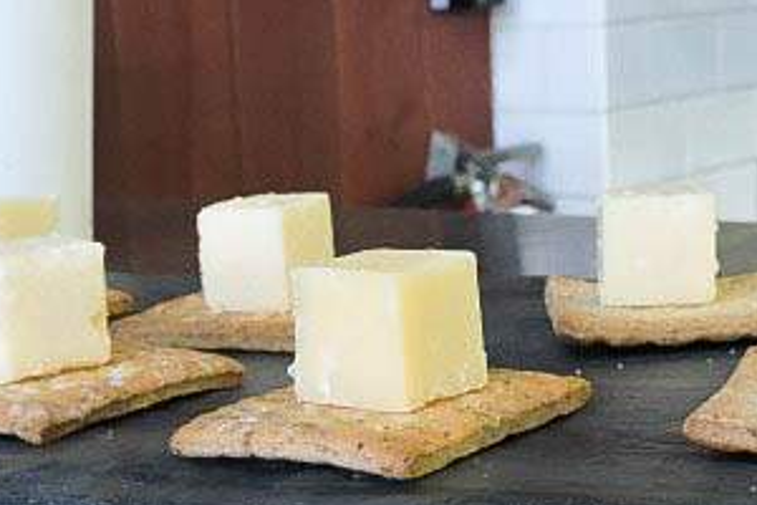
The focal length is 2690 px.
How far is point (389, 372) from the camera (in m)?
0.407
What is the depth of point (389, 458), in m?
0.396
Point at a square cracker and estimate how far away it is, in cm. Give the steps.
Location: (382, 430)
Opposite edges: (170, 445), (584, 405)
Apparent size = √((584 − 170)² + (445 − 405)²) = 416 px
Physical size ≈ 6.2 cm
Depth = focal length × physical size / apparent size = 2690 × 6.2 / 416 = 40.1 cm
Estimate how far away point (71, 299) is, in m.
0.430
